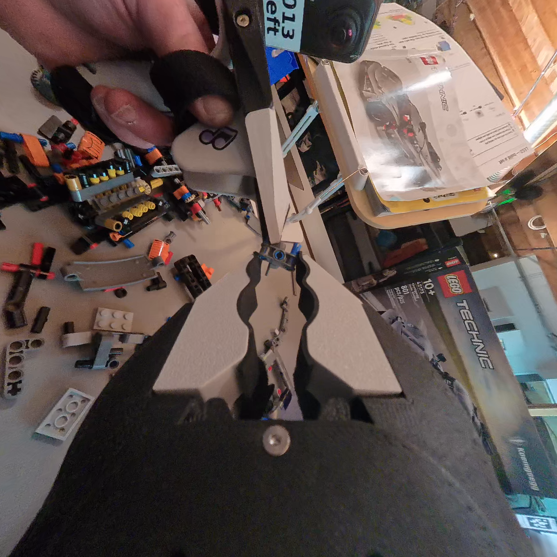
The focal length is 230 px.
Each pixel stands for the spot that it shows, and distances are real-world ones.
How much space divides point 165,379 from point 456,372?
0.508m

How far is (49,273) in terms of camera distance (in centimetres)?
15.4

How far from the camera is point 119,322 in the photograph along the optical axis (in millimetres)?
180

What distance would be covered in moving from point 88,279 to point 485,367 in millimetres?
551

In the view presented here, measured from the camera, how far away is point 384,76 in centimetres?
35.5

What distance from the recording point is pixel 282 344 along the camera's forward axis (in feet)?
1.131

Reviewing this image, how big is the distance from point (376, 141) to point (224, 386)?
15.15 inches

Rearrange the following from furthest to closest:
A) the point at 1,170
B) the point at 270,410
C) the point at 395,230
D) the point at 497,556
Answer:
the point at 395,230 > the point at 270,410 > the point at 1,170 > the point at 497,556

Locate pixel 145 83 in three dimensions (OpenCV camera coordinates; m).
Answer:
(-0.075, -0.110, 0.132)

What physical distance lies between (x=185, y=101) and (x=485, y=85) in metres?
0.605

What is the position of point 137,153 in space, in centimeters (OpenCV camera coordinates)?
(-13.8, -12.3, 23.0)

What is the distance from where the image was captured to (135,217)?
0.195 metres

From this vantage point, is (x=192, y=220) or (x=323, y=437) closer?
(x=323, y=437)

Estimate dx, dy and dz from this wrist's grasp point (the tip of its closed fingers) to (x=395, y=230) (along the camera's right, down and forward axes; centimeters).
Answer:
(60.3, -23.2, 105.6)

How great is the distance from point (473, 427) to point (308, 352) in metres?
0.043

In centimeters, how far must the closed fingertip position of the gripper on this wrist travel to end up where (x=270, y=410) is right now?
19.9

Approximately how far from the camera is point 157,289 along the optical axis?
0.213 meters

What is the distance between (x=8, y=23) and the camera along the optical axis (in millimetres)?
114

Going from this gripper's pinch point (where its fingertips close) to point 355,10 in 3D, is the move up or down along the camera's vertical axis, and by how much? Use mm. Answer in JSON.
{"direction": "up", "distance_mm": 151}

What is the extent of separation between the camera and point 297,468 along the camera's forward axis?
4.5cm

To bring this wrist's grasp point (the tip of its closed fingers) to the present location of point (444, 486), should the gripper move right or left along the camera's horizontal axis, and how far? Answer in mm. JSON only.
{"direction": "right", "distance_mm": 30}

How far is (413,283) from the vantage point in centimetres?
43.8

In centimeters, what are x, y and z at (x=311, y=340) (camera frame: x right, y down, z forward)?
(1.1, 2.1, 7.7)

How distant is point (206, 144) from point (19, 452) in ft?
0.633

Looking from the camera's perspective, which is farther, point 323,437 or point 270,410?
point 270,410

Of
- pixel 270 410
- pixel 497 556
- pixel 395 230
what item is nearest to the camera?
pixel 497 556

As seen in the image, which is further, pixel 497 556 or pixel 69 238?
pixel 69 238
